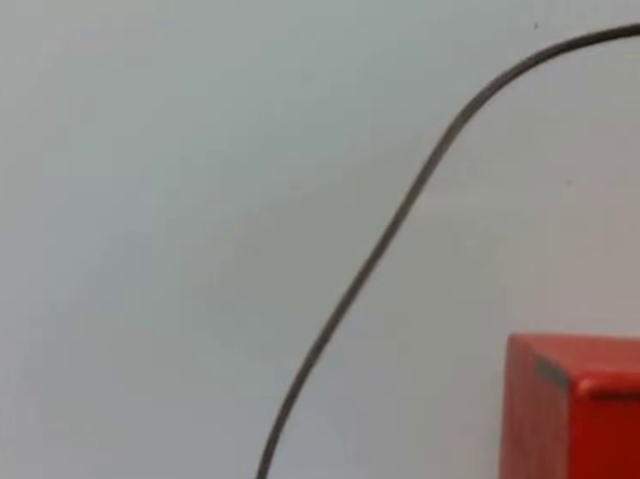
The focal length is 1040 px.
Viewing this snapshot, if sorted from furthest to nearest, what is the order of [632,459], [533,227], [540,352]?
[533,227] → [540,352] → [632,459]

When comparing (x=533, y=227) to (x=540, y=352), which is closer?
(x=540, y=352)

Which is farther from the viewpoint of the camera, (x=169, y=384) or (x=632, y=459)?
(x=169, y=384)

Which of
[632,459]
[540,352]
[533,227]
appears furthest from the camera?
[533,227]

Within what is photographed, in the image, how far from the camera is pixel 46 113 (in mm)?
153

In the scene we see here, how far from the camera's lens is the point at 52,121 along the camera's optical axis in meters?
0.153

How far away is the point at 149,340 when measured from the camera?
0.151m

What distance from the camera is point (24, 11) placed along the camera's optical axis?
15.3cm

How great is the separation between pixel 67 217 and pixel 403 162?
0.049 meters

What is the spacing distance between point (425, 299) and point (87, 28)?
0.062m

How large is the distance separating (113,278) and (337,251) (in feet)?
0.108

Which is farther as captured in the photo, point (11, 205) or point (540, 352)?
point (11, 205)

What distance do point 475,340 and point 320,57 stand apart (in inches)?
1.82

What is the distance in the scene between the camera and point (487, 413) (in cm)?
14.7

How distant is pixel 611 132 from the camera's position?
0.480 feet

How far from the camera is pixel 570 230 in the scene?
14.7cm

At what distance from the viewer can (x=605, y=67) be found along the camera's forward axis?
5.77 inches

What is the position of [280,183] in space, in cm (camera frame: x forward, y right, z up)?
(15.0, -0.6, 0.8)

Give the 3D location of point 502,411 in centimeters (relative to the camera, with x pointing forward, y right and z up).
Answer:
(14.5, 2.6, -2.4)

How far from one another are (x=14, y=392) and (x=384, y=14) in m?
0.077

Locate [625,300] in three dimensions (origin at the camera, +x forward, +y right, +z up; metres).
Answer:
(0.146, 0.043, -0.009)

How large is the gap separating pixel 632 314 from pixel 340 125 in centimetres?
4.9

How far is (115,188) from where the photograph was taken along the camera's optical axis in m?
0.152
